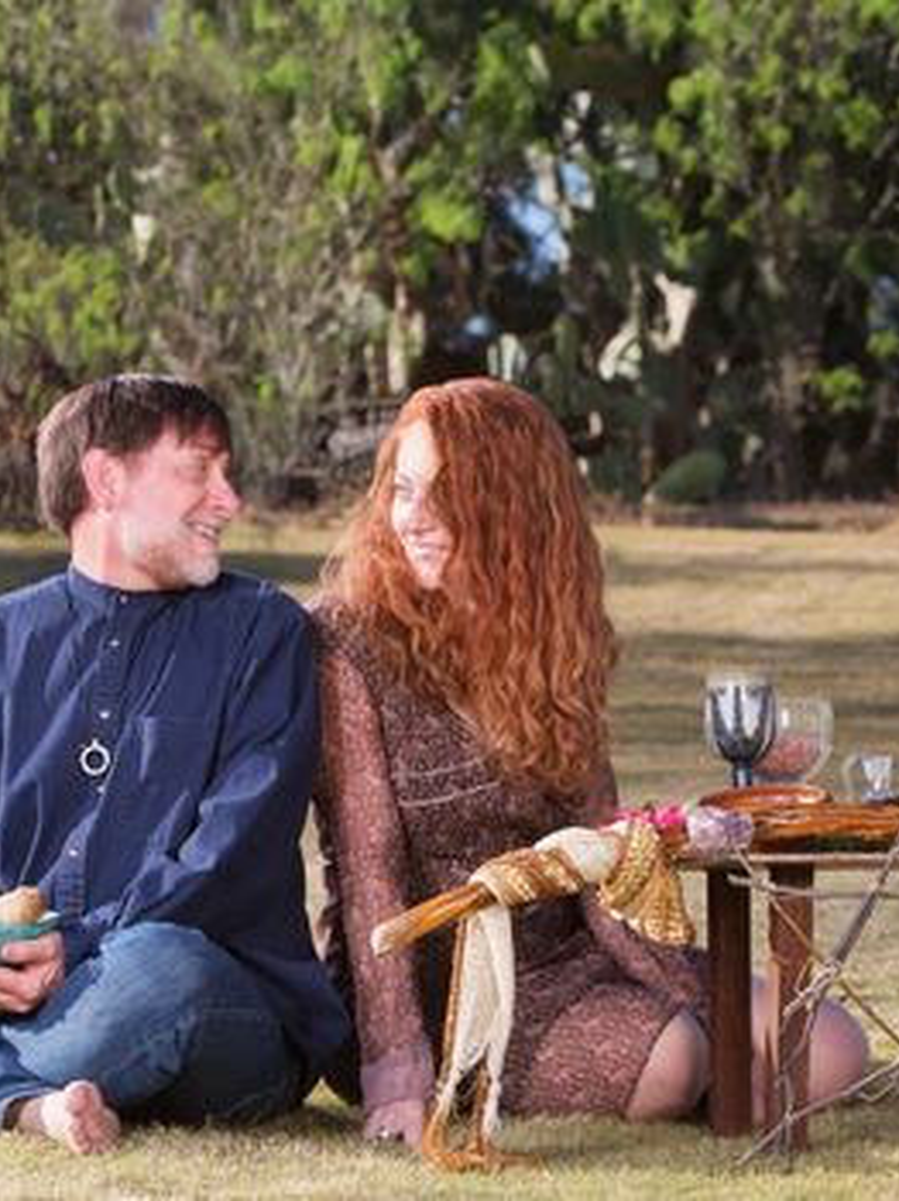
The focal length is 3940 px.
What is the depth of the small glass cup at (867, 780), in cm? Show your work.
Endpoints: (842, 776), (894, 776)
Physical size ≈ 7.9 cm
Apparent size = 894 − 842 = 52 px
Distance from the camera = focal length × physical size ÷ apparent size = 3940 × 7.9 ÷ 52 = 598.6 cm
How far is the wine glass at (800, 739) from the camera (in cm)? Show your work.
Endpoints: (795, 695), (795, 783)
Physical size ≈ 13.2 cm
Apparent size = 783 − 695 = 88 px
Distance from the camera = focal length × physical size ÷ apparent size = 3940 × 13.2 ÷ 88 = 591.0 cm
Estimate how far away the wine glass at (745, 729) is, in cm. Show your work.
Endpoints: (740, 670), (740, 789)
Physical size ≈ 17.7 cm
Apparent size = 789 − 670 = 119 px
Distance from the camera = focal length × physical size ÷ apparent size = 3940 × 17.7 ÷ 119 = 586.0 cm
